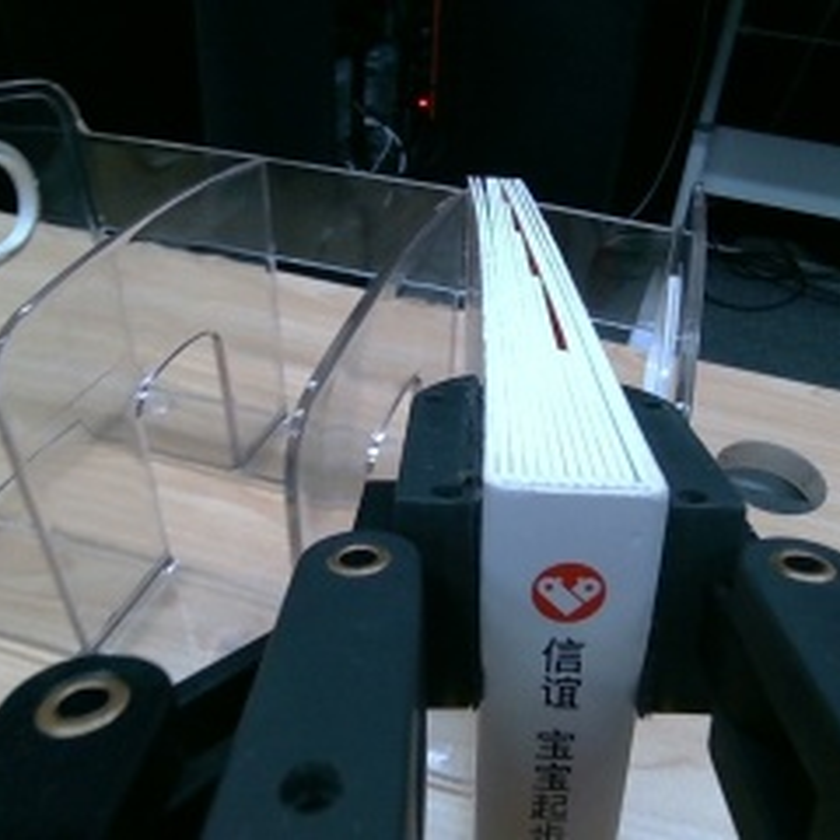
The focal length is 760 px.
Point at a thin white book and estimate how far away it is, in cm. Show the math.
Location: (558, 460)
Endpoints: (484, 508), (666, 506)
Size in pixels = √((666 − 484)² + (508 − 506)²) = 182 px
Physical size ≈ 1.8 cm
Distance = focal length × physical size / size in pixels = 760 × 1.8 / 182 = 7.5 cm
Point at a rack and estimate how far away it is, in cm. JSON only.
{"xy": [54, 400], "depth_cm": 20.6}
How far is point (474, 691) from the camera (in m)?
0.084
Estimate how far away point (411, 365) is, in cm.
24.7
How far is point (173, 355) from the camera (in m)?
0.256
